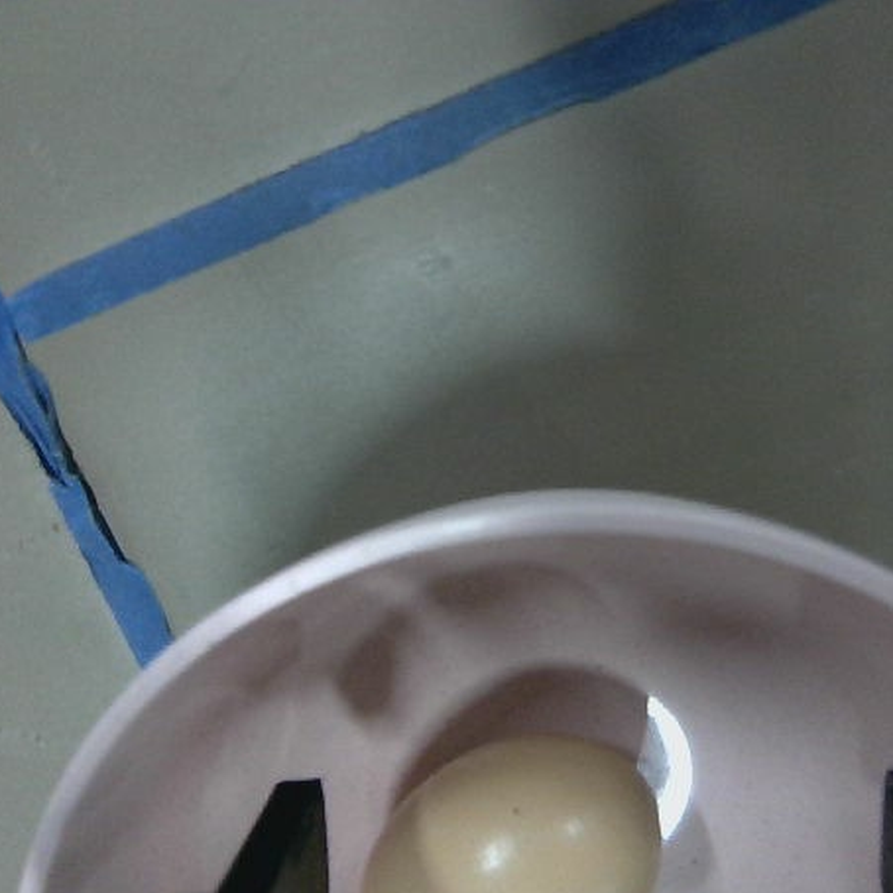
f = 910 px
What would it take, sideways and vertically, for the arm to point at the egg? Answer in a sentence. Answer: Lining the jaws up with the egg requires a translation of 1.2 centimeters to the left and 0.2 centimeters down.
